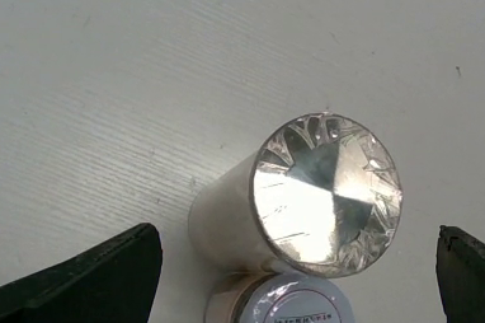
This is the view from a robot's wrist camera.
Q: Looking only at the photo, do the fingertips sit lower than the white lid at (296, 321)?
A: Nope.
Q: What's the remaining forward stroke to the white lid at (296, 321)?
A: 2.2 centimetres or so.
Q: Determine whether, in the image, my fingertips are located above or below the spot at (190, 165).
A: In the image, the fingertips are below the spot at (190, 165).
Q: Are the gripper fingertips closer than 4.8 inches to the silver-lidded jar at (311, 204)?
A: Yep.
